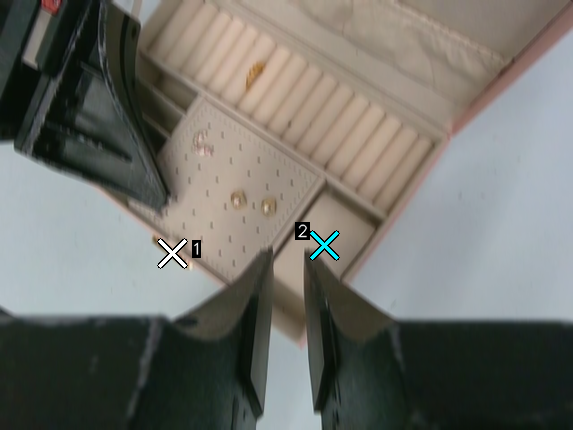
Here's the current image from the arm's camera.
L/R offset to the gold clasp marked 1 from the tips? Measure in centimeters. 8.3 cm to the left
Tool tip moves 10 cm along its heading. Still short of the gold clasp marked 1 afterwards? no
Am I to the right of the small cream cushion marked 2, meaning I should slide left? no
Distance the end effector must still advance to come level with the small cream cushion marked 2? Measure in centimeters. 5.1 cm
